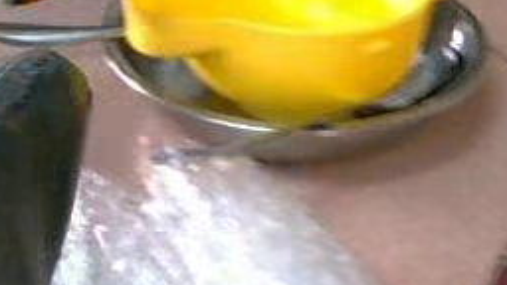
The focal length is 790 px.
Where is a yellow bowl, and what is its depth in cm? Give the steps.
Pixel: (311, 48)
Edge pixels: (124, 10), (424, 35)
Size in the image = sqrt((424 - 124)^2 + (35 - 10)^2) = 301 px
Actual size: about 11.4 cm
Depth = focal length * actual size / size in the image = 790 * 11.4 / 301 = 29.9 cm
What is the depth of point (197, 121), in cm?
30.1
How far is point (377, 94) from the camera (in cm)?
30.5
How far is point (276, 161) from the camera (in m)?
0.301
